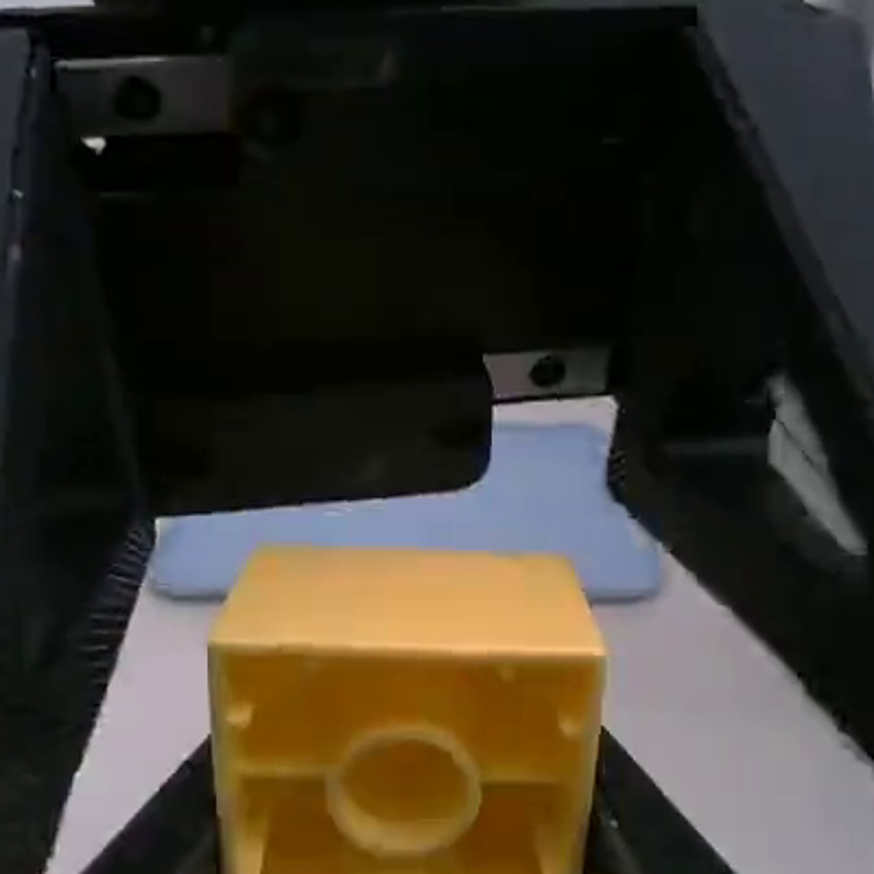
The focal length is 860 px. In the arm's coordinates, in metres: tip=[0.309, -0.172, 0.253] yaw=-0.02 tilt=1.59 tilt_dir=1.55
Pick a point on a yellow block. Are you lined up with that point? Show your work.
Yellow block: pixel (407, 632)
Going straight down, the gripper lands at: (405, 763)
Offset right in the picture ~ 0.003 m
Offset up in the picture ~ -0.011 m, after correcting for the viewing angle (in raw pixels, the point is above the landing spot)
Picture right, in the arm's axes = (cos(yaw), sin(yaw)) = (cos(-0.02), sin(-0.02)) = (1.000, -0.020)
Picture up, in the arm's axes = (-sin(yaw), cos(yaw)) = (0.020, 1.000)
Move = offset right * picture right + offset up * picture up = 0.003 * (1.000, -0.020) + (-0.011) * (0.020, 1.000) = (0.003, -0.011) m
New position = tip + move = (0.309, -0.172) + (0.003, -0.011) = (0.312, -0.183) m
Distance to move = sqrt(0.003**2 + (-0.011)**2) = 0.011 m
Lined up (within 0.02 m)? 0.011 < 0.02, so yes
